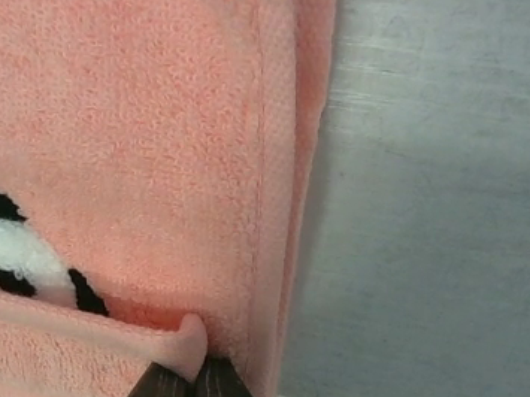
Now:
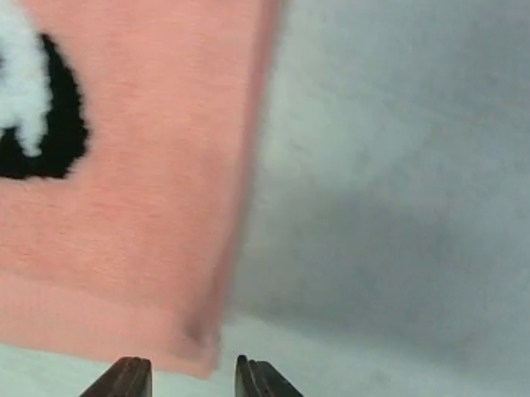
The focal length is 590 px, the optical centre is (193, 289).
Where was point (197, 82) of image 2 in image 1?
out of view
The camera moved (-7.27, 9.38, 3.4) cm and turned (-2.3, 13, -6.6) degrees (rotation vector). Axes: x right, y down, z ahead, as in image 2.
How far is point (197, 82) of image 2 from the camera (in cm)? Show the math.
Match in image 1: out of view, so can't triangulate
Depth by eye ~ 14.4 cm
